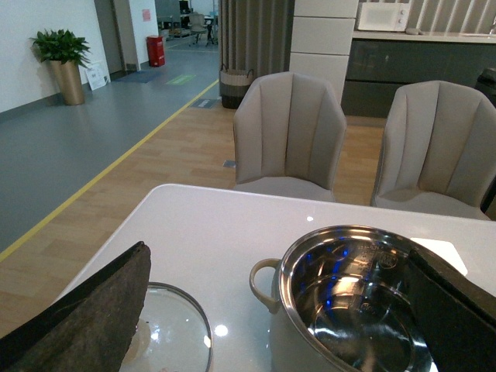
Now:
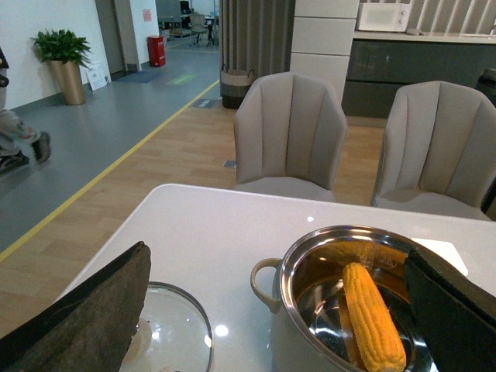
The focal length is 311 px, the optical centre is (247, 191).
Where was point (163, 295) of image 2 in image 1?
[163, 296]
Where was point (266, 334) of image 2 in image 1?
[266, 334]
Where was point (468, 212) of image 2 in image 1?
[467, 212]
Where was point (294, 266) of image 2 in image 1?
[293, 267]
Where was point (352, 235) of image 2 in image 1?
[351, 236]
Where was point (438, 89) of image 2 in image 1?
[437, 89]
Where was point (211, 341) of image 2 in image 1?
[211, 341]
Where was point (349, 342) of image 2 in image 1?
[348, 343]
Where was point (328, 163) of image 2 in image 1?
[328, 162]
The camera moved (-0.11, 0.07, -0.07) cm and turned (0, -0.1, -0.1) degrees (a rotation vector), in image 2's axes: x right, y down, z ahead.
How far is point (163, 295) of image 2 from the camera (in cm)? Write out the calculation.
In image 1: (163, 296)
Lens distortion: small
With the camera's turn undone = (163, 296) rotated by (0, 0.1, 0.1) degrees = (163, 296)
Shift in y = 296 - 295 = 1 px, too small to triangulate
Depth: about 52.4 cm
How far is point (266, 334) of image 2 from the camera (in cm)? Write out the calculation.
In image 1: (266, 334)
Lens distortion: small
With the camera's turn undone = (266, 334) rotated by (0, 0.1, 0.1) degrees = (266, 334)
Shift in x = 266 - 266 = 0 px, too small to triangulate
Depth: about 47.1 cm
